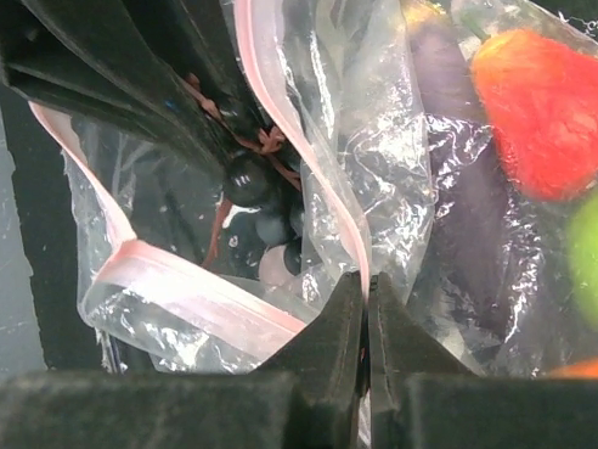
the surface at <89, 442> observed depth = 33 millimetres.
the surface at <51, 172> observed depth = 400 millimetres.
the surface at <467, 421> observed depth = 31 millimetres.
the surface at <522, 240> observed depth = 179 millimetres.
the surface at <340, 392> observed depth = 69 millimetres.
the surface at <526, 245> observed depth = 179 millimetres.
